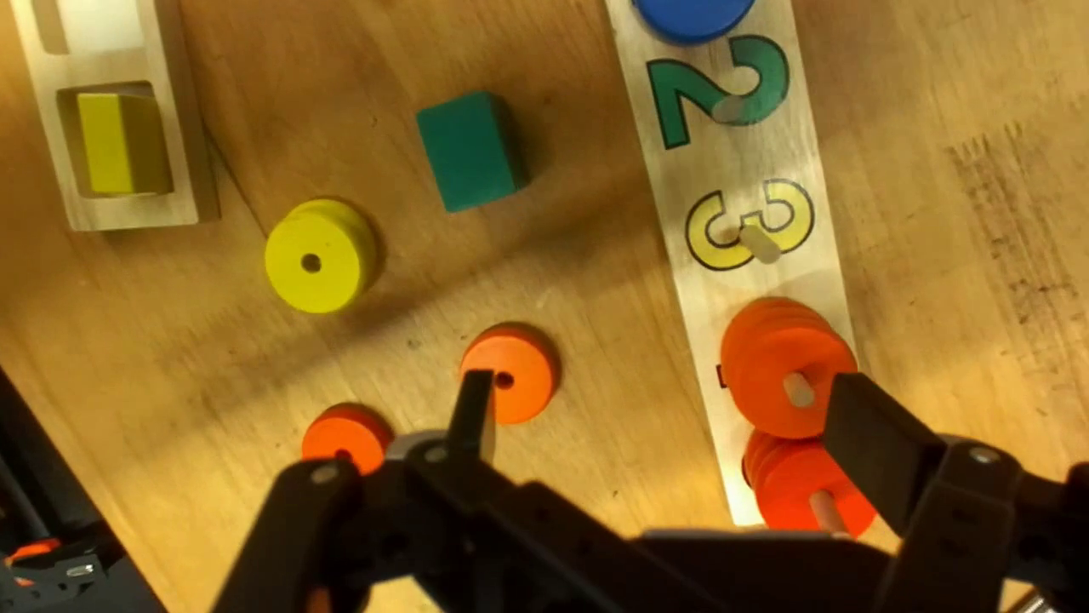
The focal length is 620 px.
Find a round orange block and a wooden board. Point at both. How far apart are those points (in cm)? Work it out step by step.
Round orange block: pixel (508, 350), depth ≈ 22.9 cm
Wooden board: pixel (735, 173), depth ≈ 20.3 cm
Gap in the image plane ≈ 9.6 cm
Depth gap = 22.9 − 20.3 = 2.6 cm
Straight-line distance = √(gap in the image plane² + depth gap²) = √(9.6² + 2.6²) = 9.9 cm
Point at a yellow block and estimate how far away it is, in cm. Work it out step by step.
Location: (119, 116)
Edges: (117, 94), (132, 193)
Apparent size = √((132 − 117)² + (193 − 94)²) = 100 px
Real size ≈ 3.2 cm
Distance = focal length × real size ÷ apparent size = 620 × 3.2 ÷ 100 = 19.8 cm
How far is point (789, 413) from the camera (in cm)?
18.7
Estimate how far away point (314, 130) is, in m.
0.23
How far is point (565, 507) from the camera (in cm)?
9.3
